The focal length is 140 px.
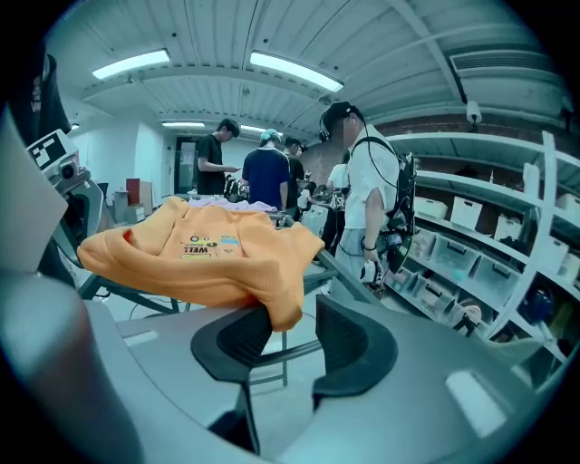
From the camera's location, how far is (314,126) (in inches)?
131.97

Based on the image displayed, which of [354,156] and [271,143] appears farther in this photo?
[271,143]

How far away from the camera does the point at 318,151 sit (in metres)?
3.82

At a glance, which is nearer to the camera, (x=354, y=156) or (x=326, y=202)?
(x=354, y=156)

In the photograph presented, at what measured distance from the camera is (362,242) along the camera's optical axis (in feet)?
2.53

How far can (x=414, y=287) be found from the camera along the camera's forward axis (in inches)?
43.64

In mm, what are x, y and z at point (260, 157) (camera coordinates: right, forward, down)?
(-260, 1061, -607)

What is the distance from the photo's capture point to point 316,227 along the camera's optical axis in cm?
258.4

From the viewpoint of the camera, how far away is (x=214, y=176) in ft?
4.59

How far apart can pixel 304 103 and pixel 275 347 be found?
12.568 ft

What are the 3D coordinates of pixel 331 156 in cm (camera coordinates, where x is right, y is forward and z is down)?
(104.1, 328.7, -192.3)

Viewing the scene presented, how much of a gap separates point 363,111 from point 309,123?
162.7 centimetres

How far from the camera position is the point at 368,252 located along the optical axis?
2.273 ft

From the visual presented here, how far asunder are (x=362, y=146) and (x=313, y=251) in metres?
0.64

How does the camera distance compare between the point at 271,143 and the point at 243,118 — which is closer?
the point at 271,143

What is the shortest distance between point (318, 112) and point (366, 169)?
316.1cm

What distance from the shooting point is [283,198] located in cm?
122.6
